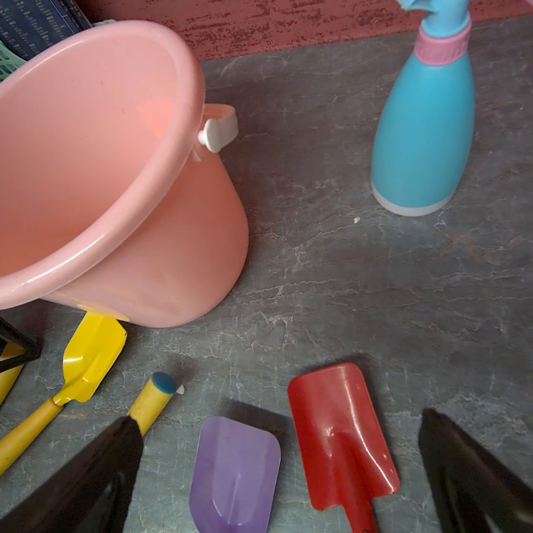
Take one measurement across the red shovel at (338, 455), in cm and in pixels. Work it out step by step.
Actual size ≈ 6.7 cm
Edges: (303, 466), (385, 442)
Size in pixels = √((385 - 303)² + (466 - 442)²) = 85 px
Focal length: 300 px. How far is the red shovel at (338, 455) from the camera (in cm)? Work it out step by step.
Distance from the camera = focal length · actual size / size in pixels = 300 · 6.7 / 85 = 23.6 cm
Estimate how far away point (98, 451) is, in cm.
7.8
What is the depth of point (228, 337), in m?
0.31
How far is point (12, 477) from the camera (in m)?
0.31
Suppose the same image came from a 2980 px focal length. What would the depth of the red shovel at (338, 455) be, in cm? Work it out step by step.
Distance from the camera = focal length · actual size / size in pixels = 2980 · 6.7 / 85 = 234.9 cm
